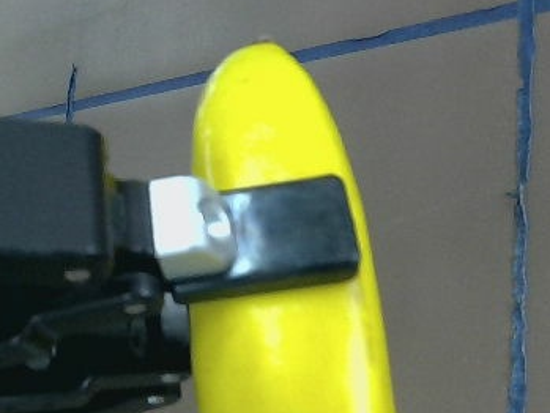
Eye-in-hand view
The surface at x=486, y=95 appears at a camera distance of 0.454m.
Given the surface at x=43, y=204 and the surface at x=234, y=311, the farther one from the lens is the surface at x=234, y=311.
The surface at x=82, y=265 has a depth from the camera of 0.132m.
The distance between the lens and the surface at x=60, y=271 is 0.132m.
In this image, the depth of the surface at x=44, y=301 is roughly 0.140m.
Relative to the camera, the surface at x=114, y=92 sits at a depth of 0.638m.
